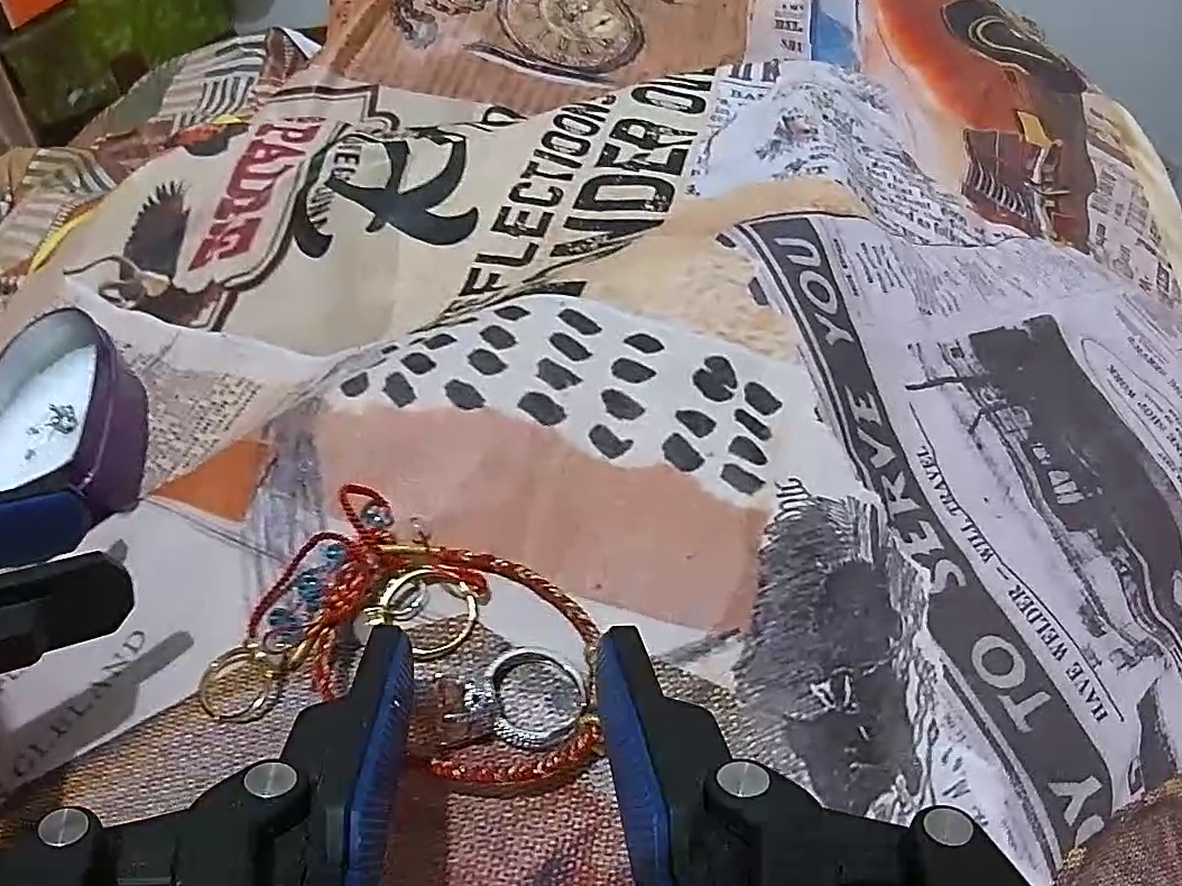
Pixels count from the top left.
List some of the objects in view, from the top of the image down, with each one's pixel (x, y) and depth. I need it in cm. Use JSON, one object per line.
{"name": "gold ring", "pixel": [277, 665], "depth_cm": 14.0}
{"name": "silver ring", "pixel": [506, 729], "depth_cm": 12.6}

